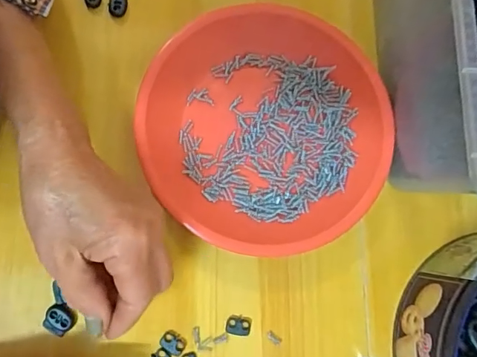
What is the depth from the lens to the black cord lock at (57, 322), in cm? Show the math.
Opposite edges: (69, 307), (47, 331)
Real span across the line of sight ≈ 2.4 cm
Span in the image = √((69 - 47)² + (331 - 307)²) = 33 px
Focal length ≈ 440 px
Distance = focal length × real span / span in the image = 440 × 2.4 / 33 = 32.0 cm
